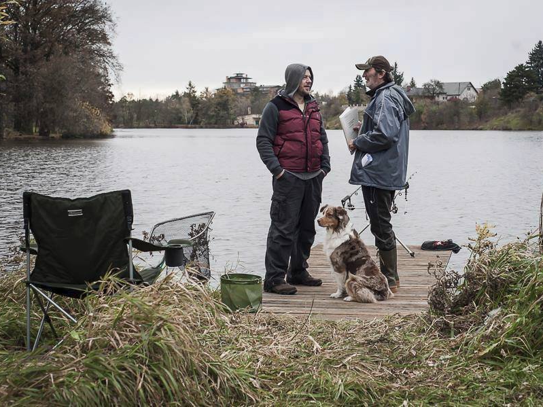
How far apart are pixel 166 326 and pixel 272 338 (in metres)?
1.17

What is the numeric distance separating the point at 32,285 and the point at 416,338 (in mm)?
2588

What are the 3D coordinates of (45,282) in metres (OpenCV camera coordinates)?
(-1.50, 0.53, 4.59)

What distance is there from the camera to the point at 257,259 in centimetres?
1144

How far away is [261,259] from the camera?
1141cm

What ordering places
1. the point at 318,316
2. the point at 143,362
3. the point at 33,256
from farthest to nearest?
the point at 33,256, the point at 318,316, the point at 143,362

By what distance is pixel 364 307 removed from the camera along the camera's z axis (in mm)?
5966

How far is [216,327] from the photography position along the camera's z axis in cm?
441

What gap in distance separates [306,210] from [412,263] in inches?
84.0

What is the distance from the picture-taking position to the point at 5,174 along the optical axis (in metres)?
24.3

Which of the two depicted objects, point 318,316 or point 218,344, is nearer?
point 218,344

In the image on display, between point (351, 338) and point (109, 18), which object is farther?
point (109, 18)

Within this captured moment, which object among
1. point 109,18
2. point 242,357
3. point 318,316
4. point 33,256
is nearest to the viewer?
point 242,357

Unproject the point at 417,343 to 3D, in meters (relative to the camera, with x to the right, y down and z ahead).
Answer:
(0.97, 0.93, 4.54)

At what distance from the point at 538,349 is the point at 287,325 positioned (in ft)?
5.89

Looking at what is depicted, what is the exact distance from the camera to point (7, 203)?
1730 centimetres

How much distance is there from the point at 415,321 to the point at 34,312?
9.31 feet

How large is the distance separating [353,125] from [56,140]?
4707 cm

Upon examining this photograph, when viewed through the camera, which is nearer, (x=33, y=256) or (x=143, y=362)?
(x=143, y=362)

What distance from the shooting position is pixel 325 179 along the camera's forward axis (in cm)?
2680

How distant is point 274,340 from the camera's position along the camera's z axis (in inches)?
182

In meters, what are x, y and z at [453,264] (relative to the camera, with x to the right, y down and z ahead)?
(2.82, 0.95, 10.62)

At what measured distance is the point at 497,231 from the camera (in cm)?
1538
